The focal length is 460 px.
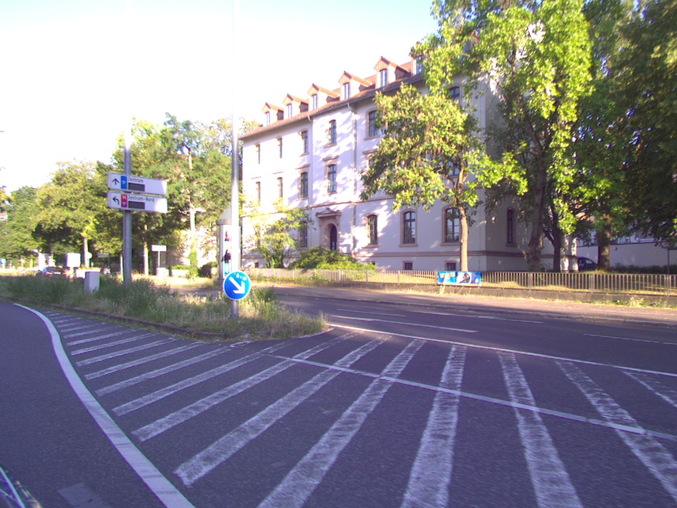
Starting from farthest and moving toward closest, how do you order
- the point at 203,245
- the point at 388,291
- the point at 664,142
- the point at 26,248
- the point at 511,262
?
the point at 26,248 → the point at 203,245 → the point at 511,262 → the point at 388,291 → the point at 664,142

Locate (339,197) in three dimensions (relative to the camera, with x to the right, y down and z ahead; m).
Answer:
(0.14, -4.24, 35.81)

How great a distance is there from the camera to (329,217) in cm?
3615

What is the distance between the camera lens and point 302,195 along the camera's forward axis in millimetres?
40642

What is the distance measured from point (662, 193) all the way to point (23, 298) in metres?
25.8

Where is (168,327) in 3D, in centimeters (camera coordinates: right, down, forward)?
(-354, 150, 990)

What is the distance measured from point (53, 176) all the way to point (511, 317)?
6404cm

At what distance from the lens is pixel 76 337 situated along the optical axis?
9.40 metres

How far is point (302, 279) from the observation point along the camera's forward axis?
104ft

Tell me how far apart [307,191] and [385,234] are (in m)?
9.54

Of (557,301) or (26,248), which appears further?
(26,248)

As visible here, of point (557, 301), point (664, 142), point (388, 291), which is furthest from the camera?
point (388, 291)

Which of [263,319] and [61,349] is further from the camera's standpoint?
[263,319]

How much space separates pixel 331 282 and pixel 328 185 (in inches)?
423

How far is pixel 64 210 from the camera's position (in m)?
62.0

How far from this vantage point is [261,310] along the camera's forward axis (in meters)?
10.2

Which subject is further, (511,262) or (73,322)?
(511,262)

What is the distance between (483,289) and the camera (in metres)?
20.8

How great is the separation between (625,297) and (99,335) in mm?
16508

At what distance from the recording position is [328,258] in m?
30.6

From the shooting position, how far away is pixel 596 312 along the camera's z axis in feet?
46.8

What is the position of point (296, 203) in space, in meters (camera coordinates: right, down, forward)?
(-3.56, -4.27, 40.32)

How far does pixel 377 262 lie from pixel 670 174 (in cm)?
1906
